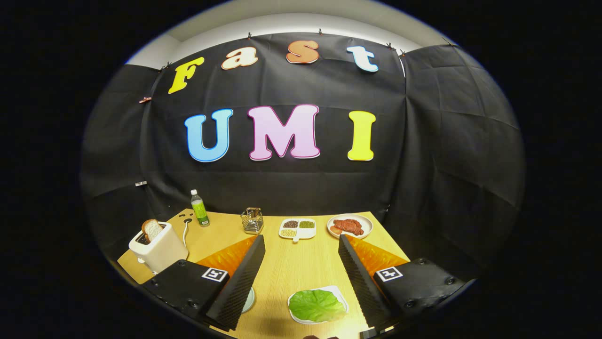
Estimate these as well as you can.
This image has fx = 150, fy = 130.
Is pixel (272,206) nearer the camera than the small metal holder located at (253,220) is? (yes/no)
No
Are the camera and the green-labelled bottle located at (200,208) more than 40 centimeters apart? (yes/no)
Yes
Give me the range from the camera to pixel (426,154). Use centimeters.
70.0
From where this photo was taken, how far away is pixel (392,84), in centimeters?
71.4
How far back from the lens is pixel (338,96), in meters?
0.723
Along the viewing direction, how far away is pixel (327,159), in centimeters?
79.2
